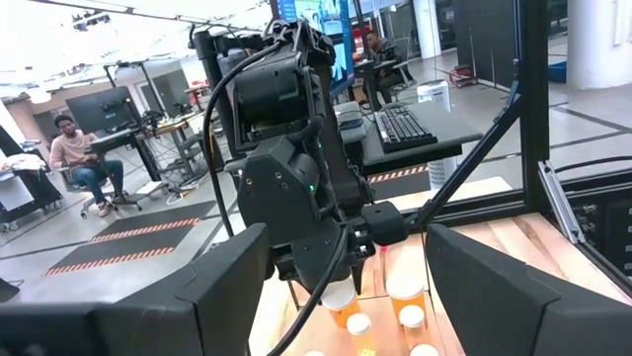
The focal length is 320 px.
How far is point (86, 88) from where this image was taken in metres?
4.480

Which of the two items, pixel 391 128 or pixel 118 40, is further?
pixel 118 40

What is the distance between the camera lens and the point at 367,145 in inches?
40.88

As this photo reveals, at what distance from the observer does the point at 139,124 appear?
402.9 centimetres

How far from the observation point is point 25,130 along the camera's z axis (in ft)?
14.563

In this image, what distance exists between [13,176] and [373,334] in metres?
5.841

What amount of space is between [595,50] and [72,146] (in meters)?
5.923

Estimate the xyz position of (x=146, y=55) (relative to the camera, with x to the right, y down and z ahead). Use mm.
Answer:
(-2450, -1779, 4512)

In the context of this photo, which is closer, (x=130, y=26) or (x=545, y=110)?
(x=545, y=110)

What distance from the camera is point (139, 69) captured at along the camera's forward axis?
4.590m

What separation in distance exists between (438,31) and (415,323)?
5.331 meters

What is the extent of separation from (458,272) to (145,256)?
10.575 feet

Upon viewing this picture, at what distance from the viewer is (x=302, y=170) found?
0.846 ft

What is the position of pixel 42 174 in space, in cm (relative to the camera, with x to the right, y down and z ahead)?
(-401.2, -9.4, 459.8)

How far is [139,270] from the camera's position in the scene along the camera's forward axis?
2631 mm

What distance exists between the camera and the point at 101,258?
9.927 ft

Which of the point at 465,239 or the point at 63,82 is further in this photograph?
the point at 63,82
